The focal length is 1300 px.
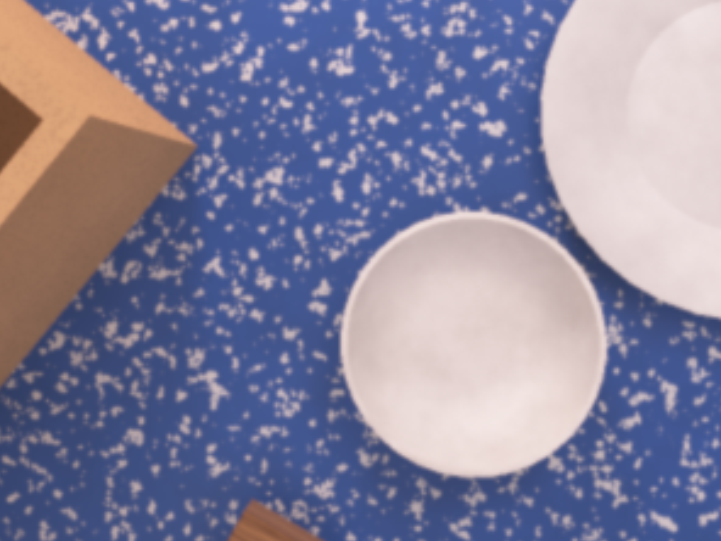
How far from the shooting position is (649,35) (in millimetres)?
692

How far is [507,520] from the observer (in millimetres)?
713

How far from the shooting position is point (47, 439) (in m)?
0.728

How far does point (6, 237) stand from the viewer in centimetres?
52.0

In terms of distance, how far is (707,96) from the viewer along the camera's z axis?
2.272 feet
